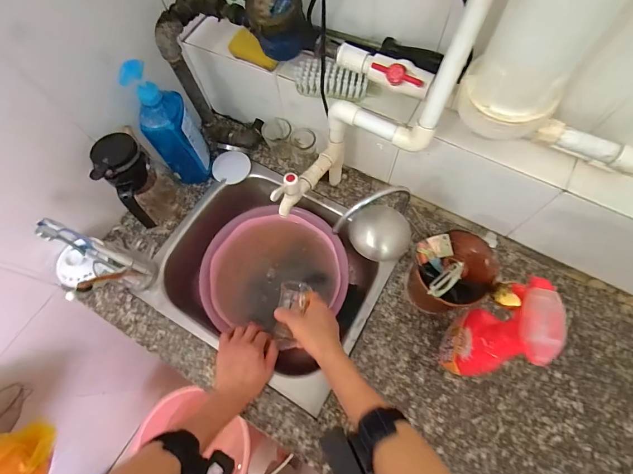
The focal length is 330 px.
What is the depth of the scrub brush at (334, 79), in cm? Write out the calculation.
Opposite edges: (294, 74), (368, 83)
Actual span across the line of sight ≈ 12.6 cm
Span in pixels = √((368 - 294)² + (83 - 74)²) = 75 px
Depth = focal length × actual span / span in pixels = 330 × 12.6 / 75 = 55.4 cm
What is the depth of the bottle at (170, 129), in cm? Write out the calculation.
Opposite edges: (132, 59), (198, 183)
Actual span across the line of sight ≈ 26.6 cm
Span in pixels = √((198 - 132)² + (183 - 59)²) = 140 px
Depth = focal length × actual span / span in pixels = 330 × 26.6 / 140 = 62.7 cm
